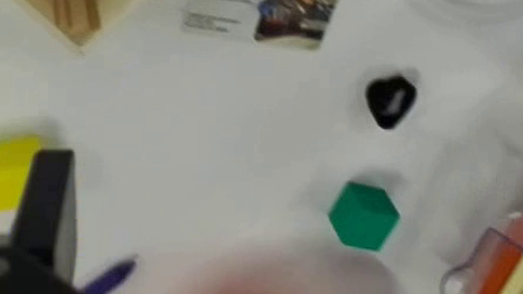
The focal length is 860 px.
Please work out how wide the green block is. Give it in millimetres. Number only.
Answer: 38
